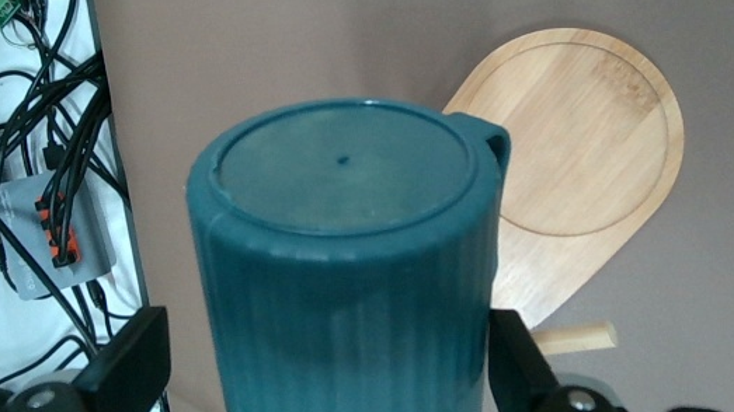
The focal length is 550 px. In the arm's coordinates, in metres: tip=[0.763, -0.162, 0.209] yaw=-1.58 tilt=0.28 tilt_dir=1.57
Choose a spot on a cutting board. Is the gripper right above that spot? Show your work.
Cutting board: pixel (587, 108)
Going straight down, the gripper lands at: (328, 340)
Offset right in the image ≈ 0.094 m
Offset up in the image ≈ 0.061 m
Image right, in the arm's axes = (cos(yaw), sin(yaw)) = (cos(-1.58), sin(-1.58)) = (-0.009, -1.000)
Image up, in the arm's axes = (-sin(yaw), cos(yaw)) = (1.000, -0.009)
Move = offset right * image right + offset up * image up = 0.094 * (-0.009, -1.000) + 0.061 * (1.000, -0.009) = (0.060, -0.095) m
Target = tip + move = (0.763, -0.162) + (0.060, -0.095) = (0.823, -0.257) m
Length of the move = sqrt(0.060^2 + (-0.095)^2) = 0.112 m
Lined up (within 0.02 m)? 0.112 >= 0.02, so no
